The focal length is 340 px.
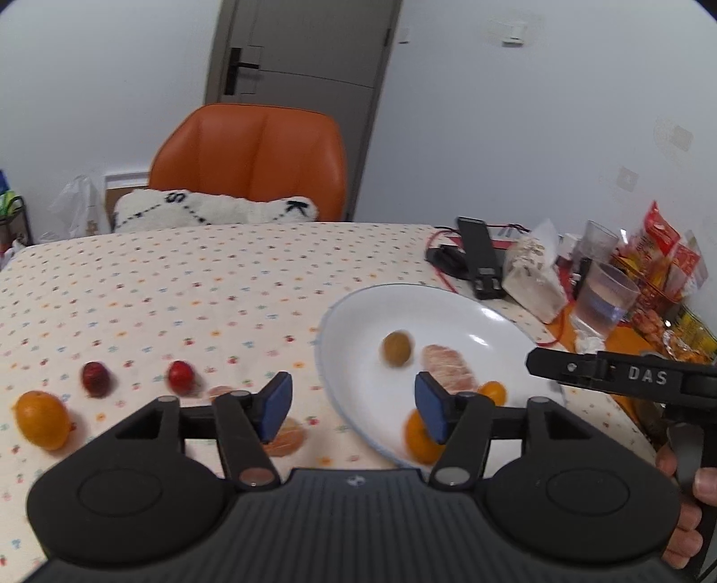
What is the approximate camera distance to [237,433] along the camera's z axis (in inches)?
3.00

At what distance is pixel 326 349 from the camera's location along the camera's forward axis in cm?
23.1

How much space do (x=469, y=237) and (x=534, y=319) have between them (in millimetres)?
141

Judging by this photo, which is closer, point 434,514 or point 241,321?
point 434,514

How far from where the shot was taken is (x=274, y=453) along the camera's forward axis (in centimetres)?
18.8

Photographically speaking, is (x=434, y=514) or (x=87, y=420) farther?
(x=87, y=420)

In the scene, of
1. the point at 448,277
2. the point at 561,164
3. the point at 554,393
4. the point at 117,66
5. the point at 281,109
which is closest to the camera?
the point at 554,393

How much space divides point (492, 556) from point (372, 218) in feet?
5.769

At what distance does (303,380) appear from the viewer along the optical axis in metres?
0.250

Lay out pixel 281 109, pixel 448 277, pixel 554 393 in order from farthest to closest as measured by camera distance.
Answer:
1. pixel 281 109
2. pixel 448 277
3. pixel 554 393

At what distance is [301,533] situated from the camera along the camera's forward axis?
0.044 metres

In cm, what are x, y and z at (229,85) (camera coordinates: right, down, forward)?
(-58.1, -98.7, 122.6)

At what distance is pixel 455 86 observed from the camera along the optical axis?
1077 mm

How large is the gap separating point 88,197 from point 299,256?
4.291ft

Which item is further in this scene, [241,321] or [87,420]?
[241,321]

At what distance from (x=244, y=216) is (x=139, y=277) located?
1.257ft

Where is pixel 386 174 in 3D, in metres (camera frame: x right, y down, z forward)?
(0.150, -0.624, 1.582)

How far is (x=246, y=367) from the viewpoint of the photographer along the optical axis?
247 millimetres

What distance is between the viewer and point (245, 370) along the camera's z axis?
0.244m

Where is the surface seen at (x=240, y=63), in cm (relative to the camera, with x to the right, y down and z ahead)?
(-53.0, -108.2, 118.3)

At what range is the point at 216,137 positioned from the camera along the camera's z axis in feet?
2.223

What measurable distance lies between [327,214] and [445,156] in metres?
0.769

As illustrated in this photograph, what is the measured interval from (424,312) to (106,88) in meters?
1.664
